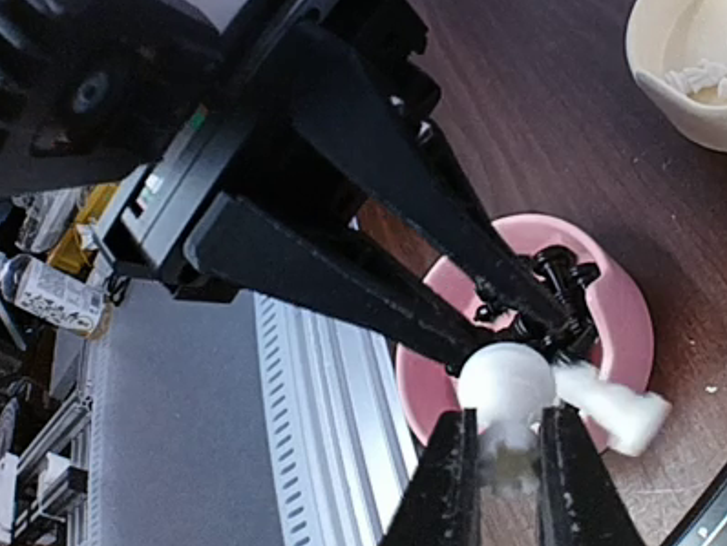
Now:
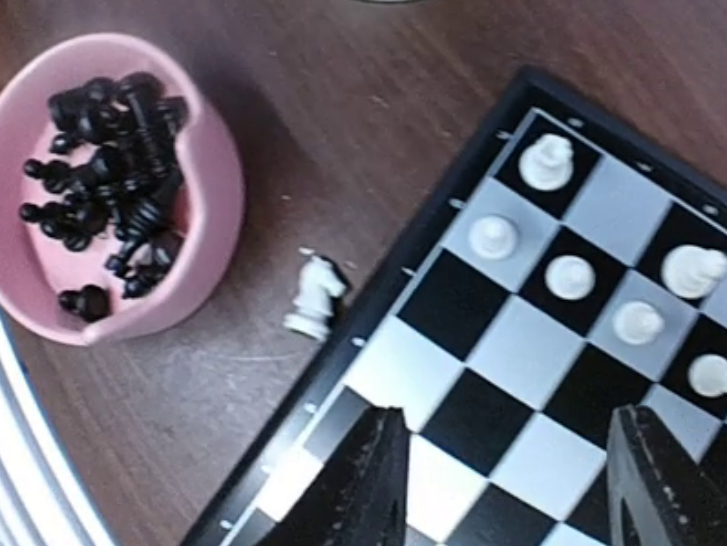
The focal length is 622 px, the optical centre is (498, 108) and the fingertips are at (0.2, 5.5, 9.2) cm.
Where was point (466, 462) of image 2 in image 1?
out of view
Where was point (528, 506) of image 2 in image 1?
out of view
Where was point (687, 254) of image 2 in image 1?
out of view
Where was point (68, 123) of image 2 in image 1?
[490, 295]
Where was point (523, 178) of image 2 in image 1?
out of view
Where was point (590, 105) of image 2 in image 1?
out of view
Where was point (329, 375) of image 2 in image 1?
[725, 501]
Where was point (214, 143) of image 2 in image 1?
[623, 297]
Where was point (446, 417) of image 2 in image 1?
out of view
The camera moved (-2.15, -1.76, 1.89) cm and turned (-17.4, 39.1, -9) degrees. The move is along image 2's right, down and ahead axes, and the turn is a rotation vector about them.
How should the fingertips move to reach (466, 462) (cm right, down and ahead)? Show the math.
Match in image 1: out of view, so can't triangulate
Depth by eye ≈ 19.7 cm
Right of the camera ≈ -1.1 cm
Down from the camera ≈ 12.7 cm
From the fingertips = (right, down, depth) - fingertips = (-1.1, 12.7, 19.7) - (0.2, 5.5, 9.2) = (-1.3, 7.2, 10.5) cm
Between the fingers? no
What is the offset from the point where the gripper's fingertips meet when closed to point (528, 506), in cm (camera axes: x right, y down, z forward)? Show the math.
Match in image 1: out of view, so can't triangulate
Depth by eye ≈ 19.2 cm
Right of the camera ≈ 1.1 cm
Down from the camera ≈ 14.4 cm
From the fingertips = (right, down, depth) - fingertips = (1.1, 14.4, 19.2) - (0.2, 5.5, 9.2) = (0.9, 8.9, 10.0) cm
Between the fingers? no
